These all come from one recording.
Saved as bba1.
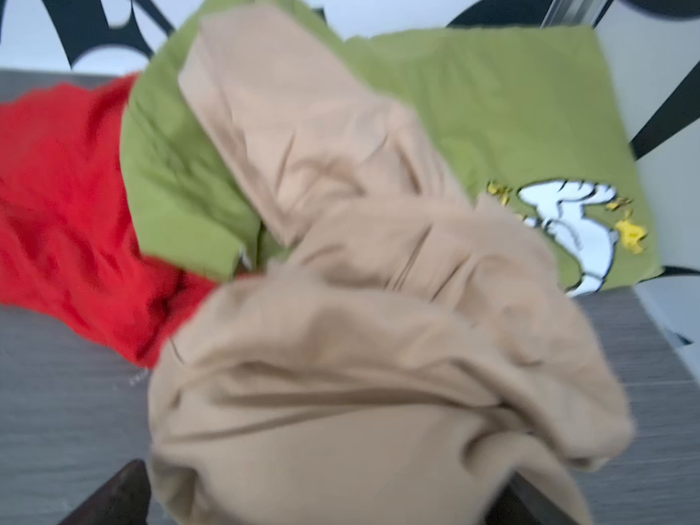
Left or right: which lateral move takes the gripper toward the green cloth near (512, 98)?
Right

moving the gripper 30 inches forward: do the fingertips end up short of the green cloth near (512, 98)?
No

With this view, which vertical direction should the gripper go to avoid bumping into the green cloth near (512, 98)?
Down

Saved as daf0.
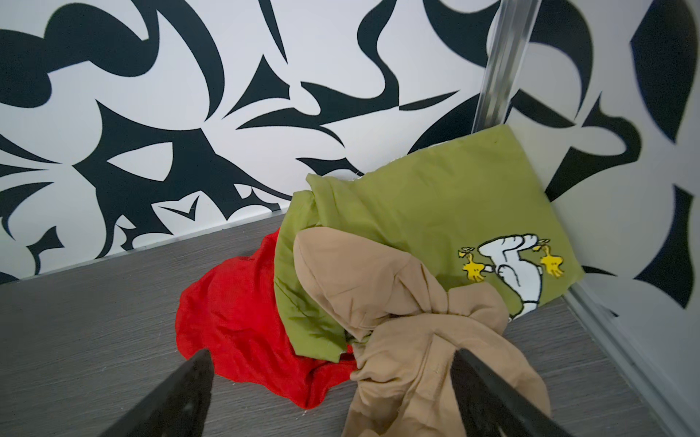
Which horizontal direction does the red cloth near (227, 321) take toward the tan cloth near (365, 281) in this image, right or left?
Right

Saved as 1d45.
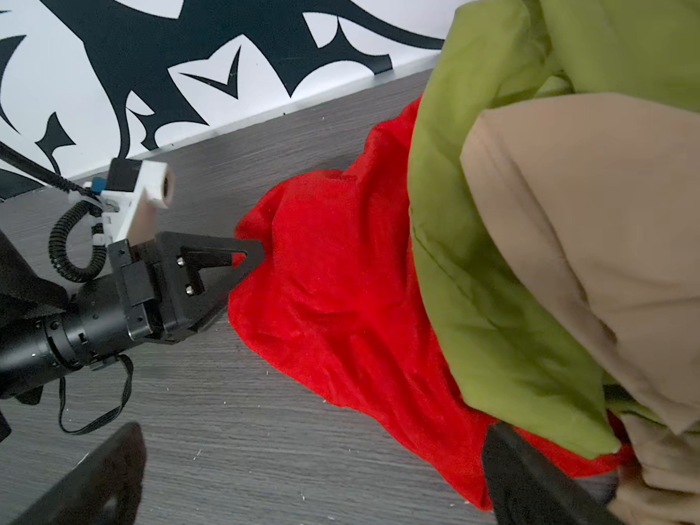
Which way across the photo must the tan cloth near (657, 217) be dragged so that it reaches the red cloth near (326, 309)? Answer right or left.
Left

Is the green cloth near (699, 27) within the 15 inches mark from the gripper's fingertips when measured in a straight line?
Yes

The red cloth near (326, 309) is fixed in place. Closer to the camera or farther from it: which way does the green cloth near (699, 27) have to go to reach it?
Farther

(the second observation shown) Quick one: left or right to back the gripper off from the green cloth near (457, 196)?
Left

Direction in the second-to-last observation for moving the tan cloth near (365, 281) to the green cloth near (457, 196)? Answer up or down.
Up

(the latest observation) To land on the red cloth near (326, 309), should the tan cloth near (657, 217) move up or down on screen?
Down

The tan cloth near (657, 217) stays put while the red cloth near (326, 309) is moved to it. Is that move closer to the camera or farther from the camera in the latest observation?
Closer

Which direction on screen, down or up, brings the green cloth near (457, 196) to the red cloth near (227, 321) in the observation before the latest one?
Down

